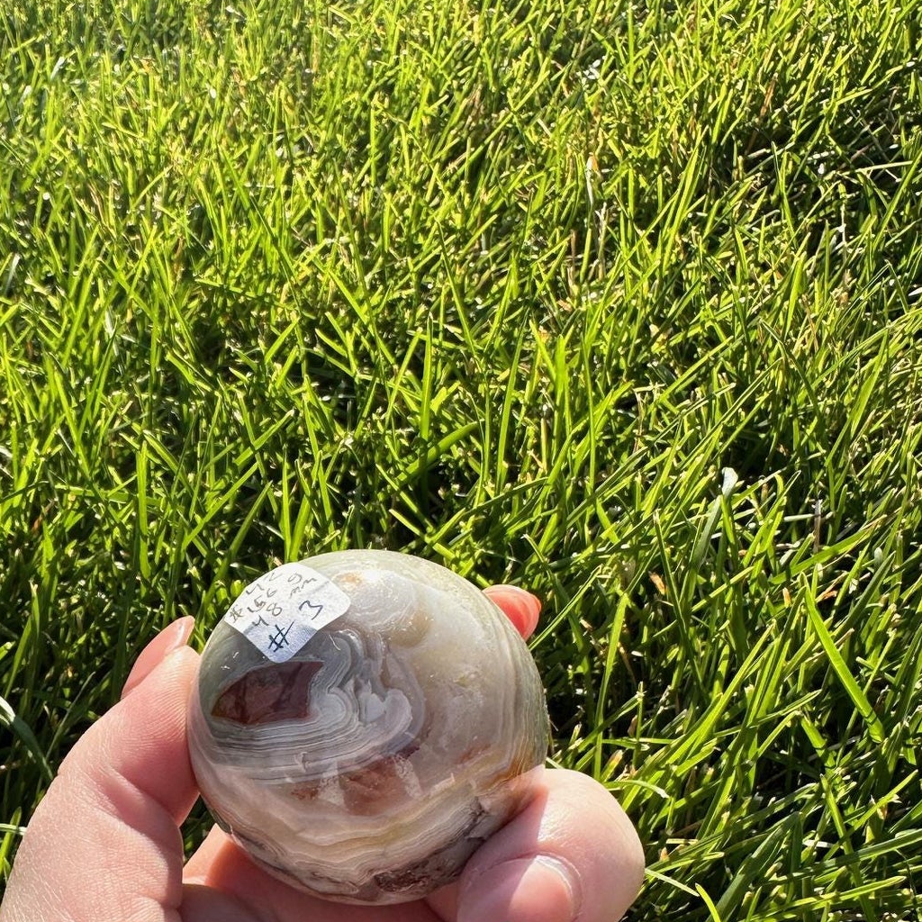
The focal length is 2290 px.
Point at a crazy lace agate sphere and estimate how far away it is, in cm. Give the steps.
Location: (366, 722)
Edges: (194, 764), (540, 684)
Span in pixels = √((540 − 194)² + (764 − 684)²) = 355 px
Real span ≈ 4.2 cm
Depth = focal length × real span ÷ span in pixels = 2290 × 4.2 ÷ 355 = 27.1 cm
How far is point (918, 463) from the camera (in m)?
0.367
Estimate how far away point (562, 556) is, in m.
0.353
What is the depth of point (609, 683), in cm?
33.9
